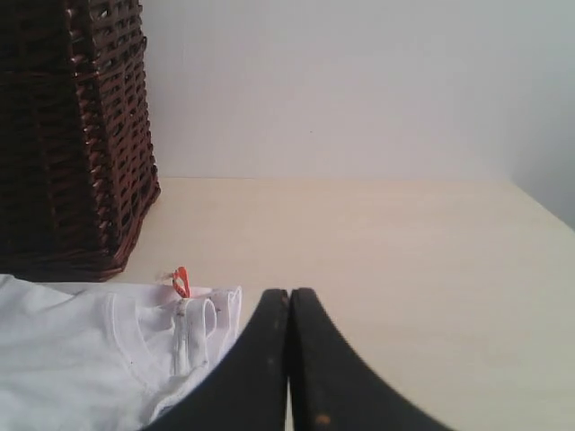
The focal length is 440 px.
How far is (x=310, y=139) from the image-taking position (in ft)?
2.24

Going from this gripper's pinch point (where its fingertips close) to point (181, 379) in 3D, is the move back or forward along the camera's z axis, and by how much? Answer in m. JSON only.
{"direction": "forward", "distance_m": 0.220}

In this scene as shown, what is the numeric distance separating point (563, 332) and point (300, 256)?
26.7cm

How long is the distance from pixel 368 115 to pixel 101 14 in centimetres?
40.9

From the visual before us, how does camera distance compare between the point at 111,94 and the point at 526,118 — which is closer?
the point at 111,94

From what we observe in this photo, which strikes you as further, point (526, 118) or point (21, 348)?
point (526, 118)

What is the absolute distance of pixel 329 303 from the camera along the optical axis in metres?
0.44

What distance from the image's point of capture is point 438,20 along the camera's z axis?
613mm

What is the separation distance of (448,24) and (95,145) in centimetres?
49.1

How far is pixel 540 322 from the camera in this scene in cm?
43.1

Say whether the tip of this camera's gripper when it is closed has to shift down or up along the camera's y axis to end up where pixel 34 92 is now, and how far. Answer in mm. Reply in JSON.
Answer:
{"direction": "up", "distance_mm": 119}

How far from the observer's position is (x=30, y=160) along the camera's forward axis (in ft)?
1.28

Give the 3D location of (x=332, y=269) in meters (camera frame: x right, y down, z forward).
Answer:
(0.052, 0.080, 0.489)

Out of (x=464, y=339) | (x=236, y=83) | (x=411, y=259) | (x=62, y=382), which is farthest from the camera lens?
(x=236, y=83)

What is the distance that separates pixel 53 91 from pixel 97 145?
57 mm

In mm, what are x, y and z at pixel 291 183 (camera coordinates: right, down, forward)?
(8, -22, 689)

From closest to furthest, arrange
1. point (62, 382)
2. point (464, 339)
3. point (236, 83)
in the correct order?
point (62, 382) < point (464, 339) < point (236, 83)

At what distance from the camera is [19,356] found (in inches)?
13.28

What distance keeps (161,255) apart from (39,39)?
24.3 centimetres

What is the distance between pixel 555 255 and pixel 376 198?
0.23 metres

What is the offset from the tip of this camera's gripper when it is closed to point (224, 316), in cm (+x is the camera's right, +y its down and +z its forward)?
(-5.8, 7.5, 28.5)

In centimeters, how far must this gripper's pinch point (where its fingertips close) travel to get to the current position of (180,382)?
25.6

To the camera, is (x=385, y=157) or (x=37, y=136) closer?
(x=37, y=136)

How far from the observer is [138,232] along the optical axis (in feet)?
1.70

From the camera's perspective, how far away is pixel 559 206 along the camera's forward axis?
30.65 inches

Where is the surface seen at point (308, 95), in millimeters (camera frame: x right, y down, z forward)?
(33, -150, 649)

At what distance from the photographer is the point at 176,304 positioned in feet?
1.35
